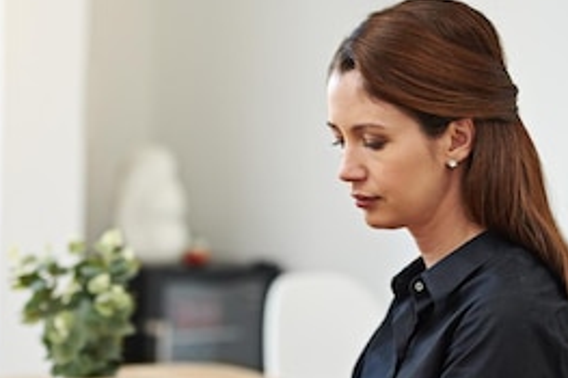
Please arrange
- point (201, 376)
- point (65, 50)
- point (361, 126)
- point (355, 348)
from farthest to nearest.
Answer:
point (65, 50), point (355, 348), point (201, 376), point (361, 126)

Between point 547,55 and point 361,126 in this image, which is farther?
point 547,55

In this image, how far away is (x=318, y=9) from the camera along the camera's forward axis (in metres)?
5.24

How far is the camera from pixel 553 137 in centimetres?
451

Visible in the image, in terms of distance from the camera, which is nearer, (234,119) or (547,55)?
(547,55)

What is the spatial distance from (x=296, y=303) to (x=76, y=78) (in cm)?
135

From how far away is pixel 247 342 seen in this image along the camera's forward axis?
517cm

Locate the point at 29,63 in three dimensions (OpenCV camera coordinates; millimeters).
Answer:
(-752, -371, 4872)

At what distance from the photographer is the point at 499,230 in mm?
1932

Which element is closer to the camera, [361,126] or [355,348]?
[361,126]

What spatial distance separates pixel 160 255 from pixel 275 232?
1.33 ft

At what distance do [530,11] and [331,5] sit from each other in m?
0.82

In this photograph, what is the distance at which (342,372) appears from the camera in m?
3.96

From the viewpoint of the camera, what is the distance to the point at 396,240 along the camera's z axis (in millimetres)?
4923

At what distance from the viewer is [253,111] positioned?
17.9 ft

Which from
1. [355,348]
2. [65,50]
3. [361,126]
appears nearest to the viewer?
[361,126]

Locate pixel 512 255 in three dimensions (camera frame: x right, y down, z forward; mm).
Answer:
(258, 76, 1896)

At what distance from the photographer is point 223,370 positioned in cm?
344

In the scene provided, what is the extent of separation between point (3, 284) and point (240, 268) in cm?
80

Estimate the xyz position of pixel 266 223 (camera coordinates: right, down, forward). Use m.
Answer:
(-0.06, 0.11, 5.43)

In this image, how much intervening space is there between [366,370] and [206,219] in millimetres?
3534

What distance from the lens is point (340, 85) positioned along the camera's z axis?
1.92 m

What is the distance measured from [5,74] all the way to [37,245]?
517 mm
